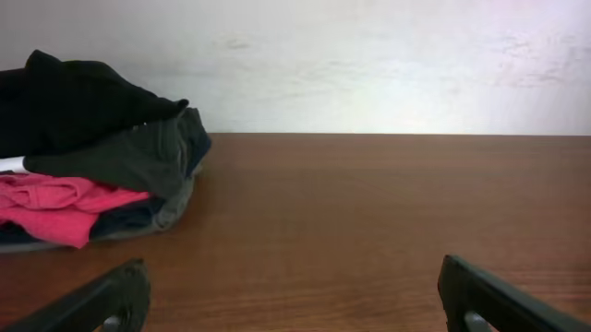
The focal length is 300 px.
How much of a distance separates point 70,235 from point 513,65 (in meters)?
0.80

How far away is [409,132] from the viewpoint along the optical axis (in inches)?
26.26

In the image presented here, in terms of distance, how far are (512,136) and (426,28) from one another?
0.34m

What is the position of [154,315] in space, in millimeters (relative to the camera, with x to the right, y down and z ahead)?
(-127, 133, 265)

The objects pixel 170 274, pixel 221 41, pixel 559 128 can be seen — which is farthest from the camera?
pixel 559 128

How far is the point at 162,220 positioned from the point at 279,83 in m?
0.35

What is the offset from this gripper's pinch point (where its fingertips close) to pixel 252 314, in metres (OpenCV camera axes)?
(-0.040, 0.101, 0.177)

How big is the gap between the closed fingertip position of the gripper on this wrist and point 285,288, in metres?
0.22

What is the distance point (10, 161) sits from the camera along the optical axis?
292 mm

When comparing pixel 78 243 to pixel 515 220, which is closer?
pixel 78 243

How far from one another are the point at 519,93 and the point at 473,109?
0.10m

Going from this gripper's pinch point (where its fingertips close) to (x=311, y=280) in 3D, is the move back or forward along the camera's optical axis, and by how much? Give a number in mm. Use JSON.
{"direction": "forward", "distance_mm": 213}

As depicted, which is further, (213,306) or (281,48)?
(281,48)

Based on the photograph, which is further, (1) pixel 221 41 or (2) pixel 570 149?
(2) pixel 570 149

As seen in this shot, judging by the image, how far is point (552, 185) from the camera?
0.50 meters

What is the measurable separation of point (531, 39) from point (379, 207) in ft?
1.64

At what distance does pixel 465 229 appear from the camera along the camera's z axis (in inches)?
15.43

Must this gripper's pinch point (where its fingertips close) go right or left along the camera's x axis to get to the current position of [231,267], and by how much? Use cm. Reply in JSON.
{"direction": "left", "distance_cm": 6.9}

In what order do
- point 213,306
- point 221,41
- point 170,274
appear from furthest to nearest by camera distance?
point 221,41 > point 170,274 > point 213,306

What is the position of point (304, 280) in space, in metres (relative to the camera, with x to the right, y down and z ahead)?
(0.007, 0.117, 0.308)

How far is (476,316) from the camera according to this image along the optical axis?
0.265ft

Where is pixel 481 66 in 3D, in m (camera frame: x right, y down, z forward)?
(0.378, -0.205, 0.610)

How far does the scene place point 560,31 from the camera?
59.1 cm

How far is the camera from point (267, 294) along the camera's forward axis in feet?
0.96

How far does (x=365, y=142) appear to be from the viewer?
2.012 ft

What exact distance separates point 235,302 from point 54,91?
301 mm

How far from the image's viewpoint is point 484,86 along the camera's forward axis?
0.63 meters
